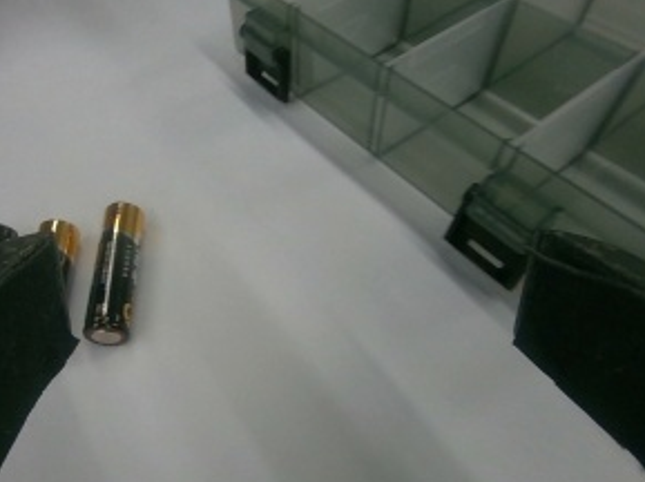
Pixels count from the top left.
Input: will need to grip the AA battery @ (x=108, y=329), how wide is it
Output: about 0.013 meters
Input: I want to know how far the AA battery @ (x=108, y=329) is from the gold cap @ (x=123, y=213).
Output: about 0.043 meters
